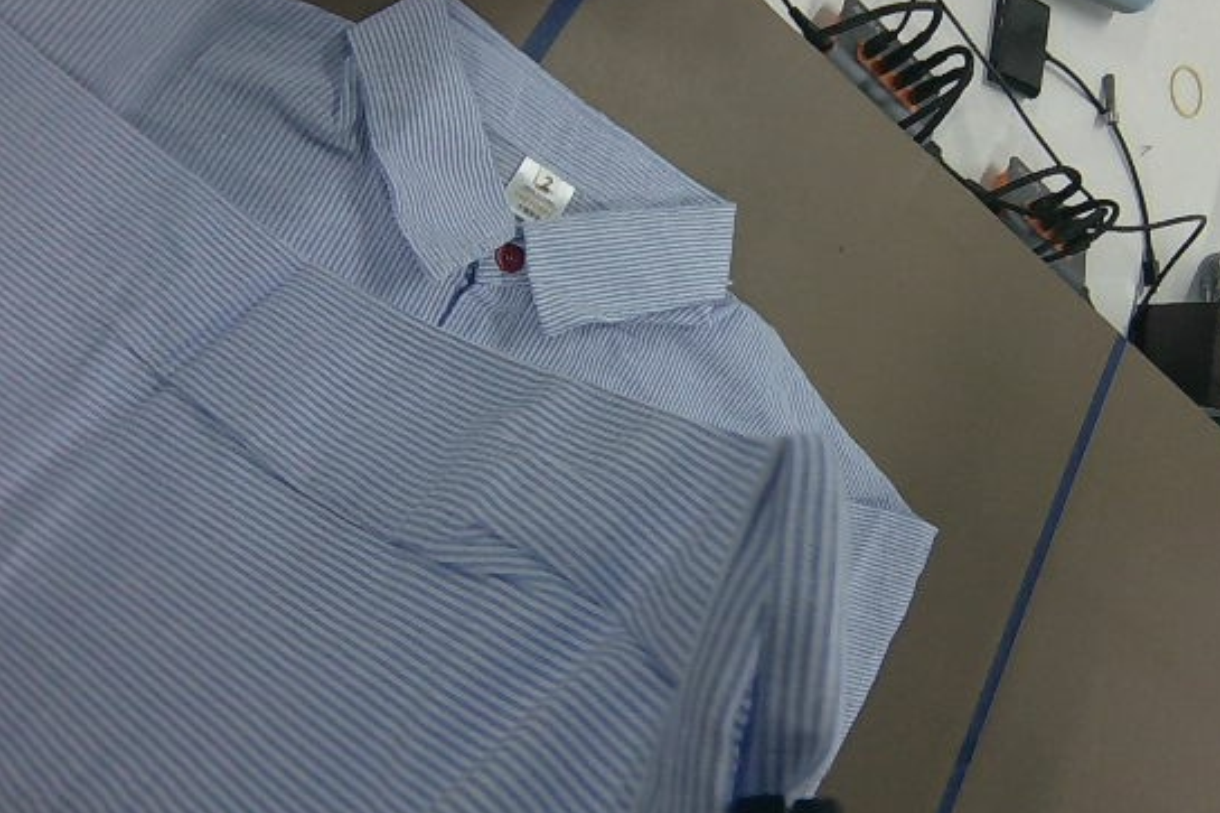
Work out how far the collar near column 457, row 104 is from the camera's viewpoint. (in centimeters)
41.4
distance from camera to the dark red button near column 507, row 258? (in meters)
0.432
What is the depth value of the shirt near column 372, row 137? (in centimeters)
39.6
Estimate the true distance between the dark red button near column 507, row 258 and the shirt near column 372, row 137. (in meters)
0.072
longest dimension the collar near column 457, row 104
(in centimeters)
16.1
